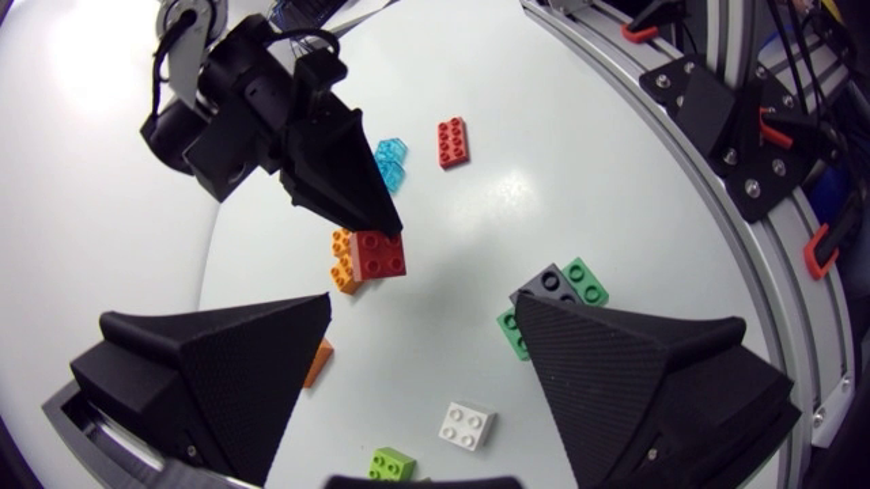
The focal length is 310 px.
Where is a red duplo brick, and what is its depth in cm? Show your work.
Pixel: (375, 250)
Opposite edges: (351, 257), (402, 251)
Apparent size = √((402 − 351)² + (257 − 251)²) = 51 px
True size ≈ 3.3 cm
Depth = focal length × true size / apparent size = 310 × 3.3 / 51 = 20.1 cm
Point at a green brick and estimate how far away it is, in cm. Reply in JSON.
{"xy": [394, 466], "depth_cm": 19.2}
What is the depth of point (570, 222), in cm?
23.3
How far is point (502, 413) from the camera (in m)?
0.195
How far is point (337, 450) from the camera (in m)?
0.246
